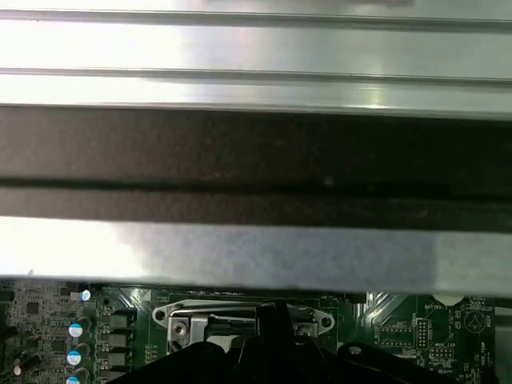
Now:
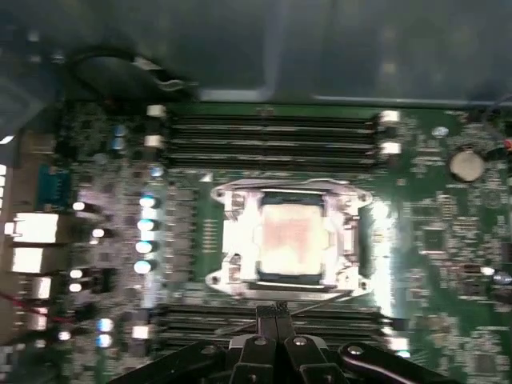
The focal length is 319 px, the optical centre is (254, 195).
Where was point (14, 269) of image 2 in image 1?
out of view
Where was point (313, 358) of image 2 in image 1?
on the gripper
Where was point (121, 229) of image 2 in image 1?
[48, 355]
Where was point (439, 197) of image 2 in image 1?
[414, 320]
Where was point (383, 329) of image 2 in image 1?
out of view
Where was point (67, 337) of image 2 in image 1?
out of view
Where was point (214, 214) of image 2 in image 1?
[154, 338]
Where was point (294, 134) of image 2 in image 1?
hidden
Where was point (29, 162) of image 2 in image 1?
out of view
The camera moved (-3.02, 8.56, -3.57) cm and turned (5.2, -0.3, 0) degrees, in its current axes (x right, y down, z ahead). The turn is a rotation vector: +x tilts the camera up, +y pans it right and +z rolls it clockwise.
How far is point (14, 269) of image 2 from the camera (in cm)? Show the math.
In image 1: out of view, so can't triangulate
Depth ≈ 17.8 cm
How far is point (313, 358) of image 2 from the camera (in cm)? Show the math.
In image 1: it moves with the camera, so can't triangulate
Depth ≈ 9.8 cm
